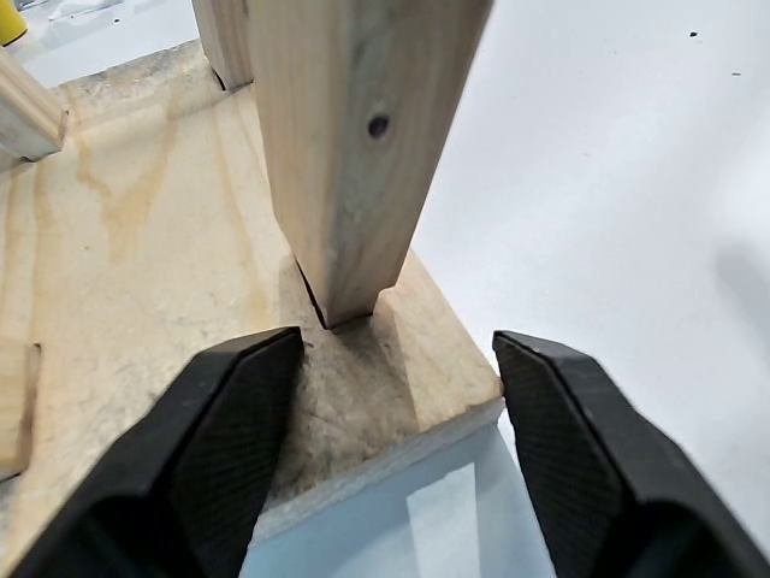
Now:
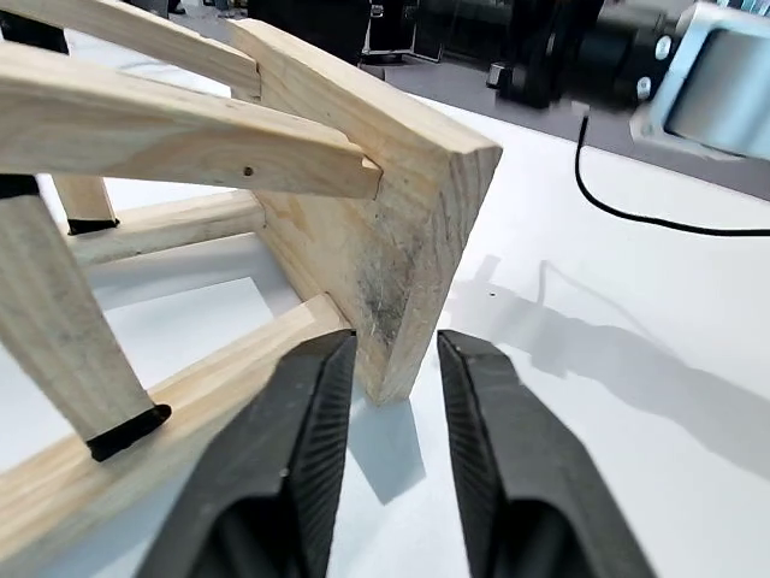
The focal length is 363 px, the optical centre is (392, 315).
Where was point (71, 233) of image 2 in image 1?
out of view
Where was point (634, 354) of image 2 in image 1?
out of view
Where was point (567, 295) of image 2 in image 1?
out of view
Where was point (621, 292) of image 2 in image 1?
out of view
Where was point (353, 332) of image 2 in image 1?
on the gripper
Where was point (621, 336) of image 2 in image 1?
out of view
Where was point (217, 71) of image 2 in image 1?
out of view
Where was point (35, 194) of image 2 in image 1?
moved
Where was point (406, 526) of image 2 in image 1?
out of view
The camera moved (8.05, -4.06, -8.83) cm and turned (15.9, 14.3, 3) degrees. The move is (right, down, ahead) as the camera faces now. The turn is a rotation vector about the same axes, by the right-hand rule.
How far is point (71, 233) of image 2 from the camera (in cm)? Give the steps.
Match in image 1: out of view, so can't triangulate
Estimated depth ~ 21.6 cm
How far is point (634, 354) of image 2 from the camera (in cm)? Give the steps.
Match in image 1: out of view, so can't triangulate
Estimated depth ~ 25.3 cm
